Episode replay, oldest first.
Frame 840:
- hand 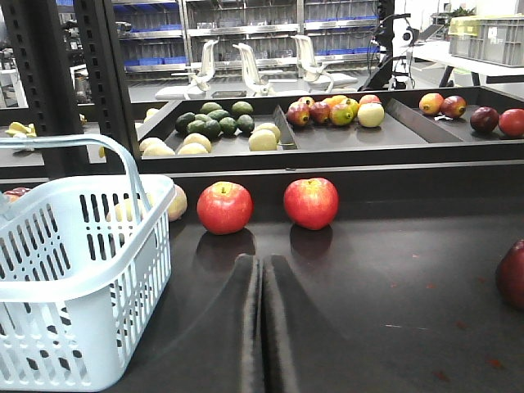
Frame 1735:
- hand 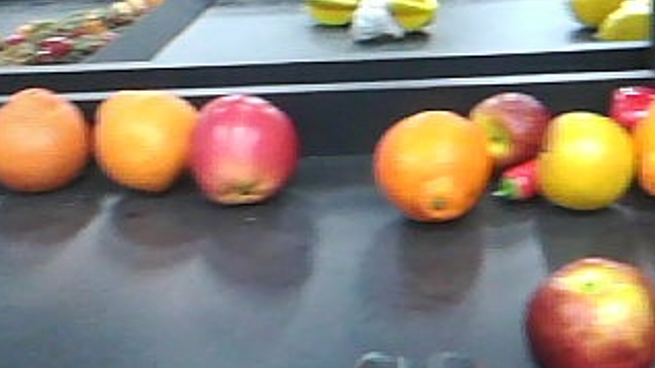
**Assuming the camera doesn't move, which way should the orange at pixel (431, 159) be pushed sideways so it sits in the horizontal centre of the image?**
left

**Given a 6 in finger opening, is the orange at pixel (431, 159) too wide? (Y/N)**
N

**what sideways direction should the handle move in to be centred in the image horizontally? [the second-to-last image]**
right

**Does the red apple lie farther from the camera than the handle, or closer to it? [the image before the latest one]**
farther

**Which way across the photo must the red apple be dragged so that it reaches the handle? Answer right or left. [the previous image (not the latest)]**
left

